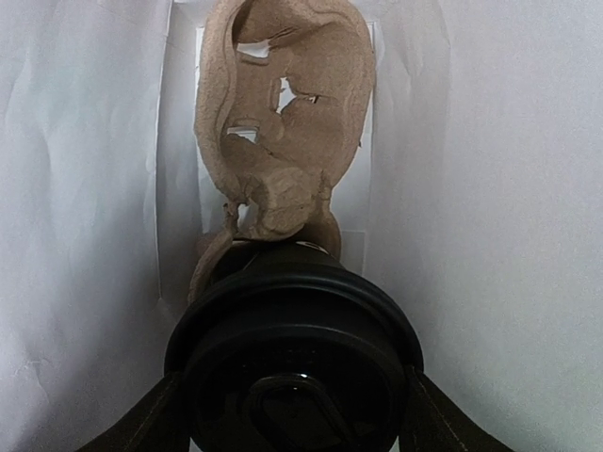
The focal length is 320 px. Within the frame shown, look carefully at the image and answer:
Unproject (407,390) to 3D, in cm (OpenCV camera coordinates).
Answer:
(3.2, 4.6, 7.8)

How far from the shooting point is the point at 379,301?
0.089 metres

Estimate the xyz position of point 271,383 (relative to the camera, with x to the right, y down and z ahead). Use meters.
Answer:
(-0.005, 0.039, 0.075)

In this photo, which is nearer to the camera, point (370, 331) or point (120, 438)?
point (120, 438)

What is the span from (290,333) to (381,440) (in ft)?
0.150

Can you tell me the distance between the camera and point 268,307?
0.081 m

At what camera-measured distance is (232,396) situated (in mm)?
77

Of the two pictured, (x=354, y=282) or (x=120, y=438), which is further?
(x=354, y=282)

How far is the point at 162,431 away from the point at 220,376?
22 millimetres

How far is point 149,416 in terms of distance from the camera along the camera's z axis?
0.207 feet

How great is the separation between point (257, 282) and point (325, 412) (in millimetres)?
40

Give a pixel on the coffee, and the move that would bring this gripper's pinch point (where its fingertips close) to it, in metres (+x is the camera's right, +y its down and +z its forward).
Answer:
(294,315), offset (0.000, -0.030, -0.016)

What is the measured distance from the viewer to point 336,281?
0.287 ft

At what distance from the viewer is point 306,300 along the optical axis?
3.32 inches

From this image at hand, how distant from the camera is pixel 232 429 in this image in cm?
7.8

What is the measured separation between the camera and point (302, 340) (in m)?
0.074

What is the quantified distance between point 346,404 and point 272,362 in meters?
0.024

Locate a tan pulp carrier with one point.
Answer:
(283, 113)
